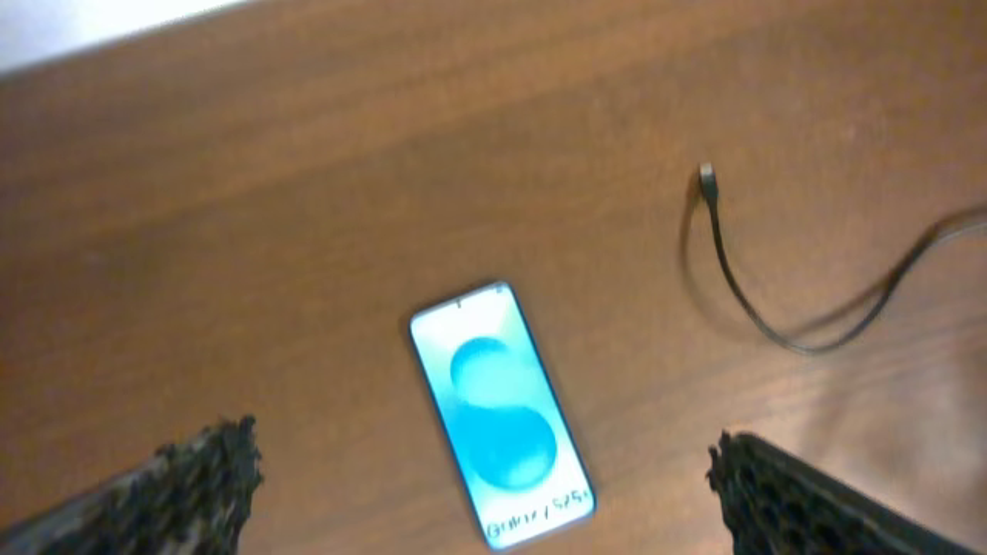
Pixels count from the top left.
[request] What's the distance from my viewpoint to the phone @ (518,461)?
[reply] 320 mm.
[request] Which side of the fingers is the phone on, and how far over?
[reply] 16 mm to the right.
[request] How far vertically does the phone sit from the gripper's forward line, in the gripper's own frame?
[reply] 174 mm down.
